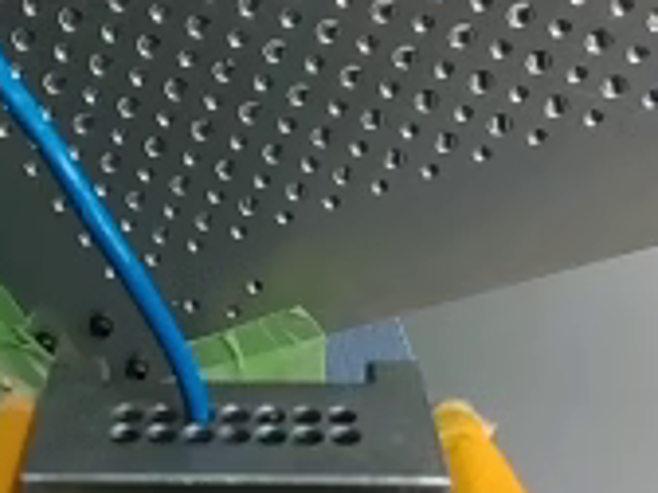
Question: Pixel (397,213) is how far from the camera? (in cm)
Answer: 45.9 centimetres.

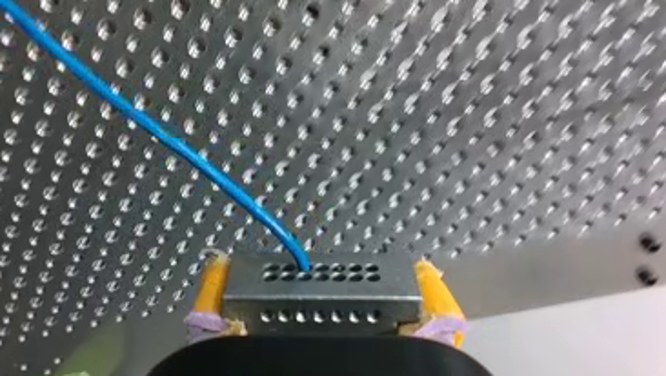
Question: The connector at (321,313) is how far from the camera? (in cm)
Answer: 12.1 centimetres.

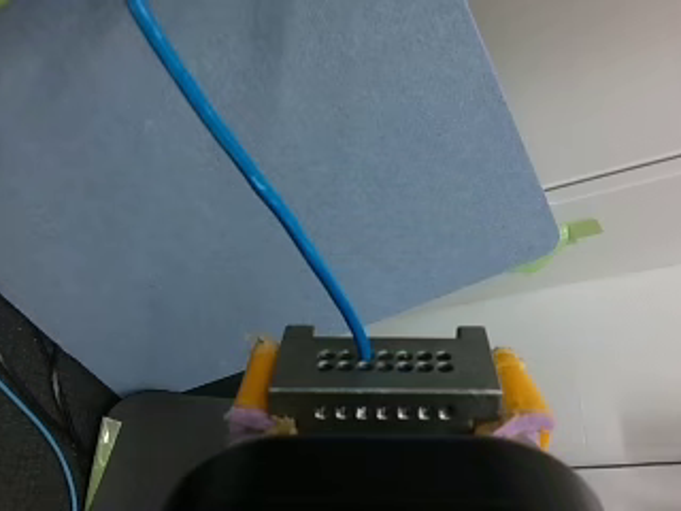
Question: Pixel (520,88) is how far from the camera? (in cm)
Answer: 66.2 centimetres.

